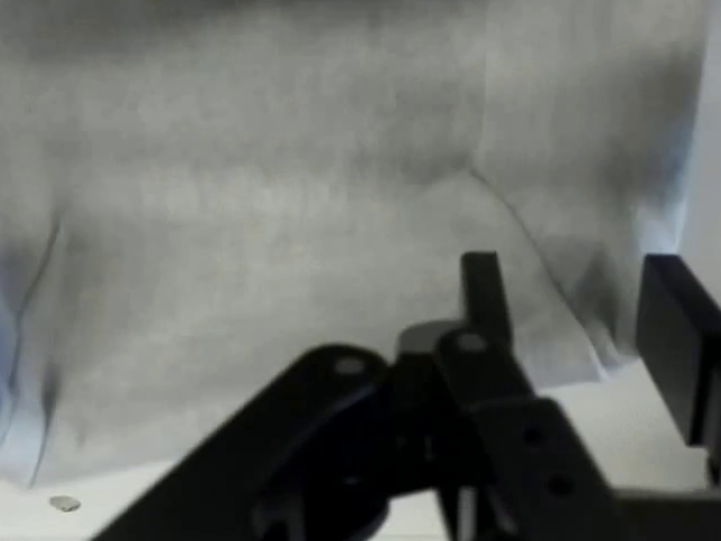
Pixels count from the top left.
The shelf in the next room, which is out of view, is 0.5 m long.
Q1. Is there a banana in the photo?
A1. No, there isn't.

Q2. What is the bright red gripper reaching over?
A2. The gripper is black, not bright red, and it is over a grey cloth-like sheet.

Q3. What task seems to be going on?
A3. The gripper seems to be handling or arranging a piece of cloth-like material.

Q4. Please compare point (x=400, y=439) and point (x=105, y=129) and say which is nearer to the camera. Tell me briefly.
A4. Closer: point (x=400, y=439)

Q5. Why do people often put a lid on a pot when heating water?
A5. A lid keeps heat in, so the water boils sooner.

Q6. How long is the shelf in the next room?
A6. 0.5 m

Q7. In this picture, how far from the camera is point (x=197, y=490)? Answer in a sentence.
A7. It's roughly 9.6 cm from the lens.

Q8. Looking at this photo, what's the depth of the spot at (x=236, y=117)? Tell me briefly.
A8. Looks like 23.6 cm.

